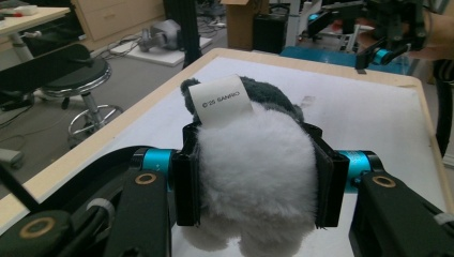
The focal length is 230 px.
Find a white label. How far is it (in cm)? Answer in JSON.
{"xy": [221, 100], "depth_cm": 9.1}
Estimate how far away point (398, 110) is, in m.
0.453
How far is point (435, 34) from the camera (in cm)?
29.0
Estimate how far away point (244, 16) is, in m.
2.132
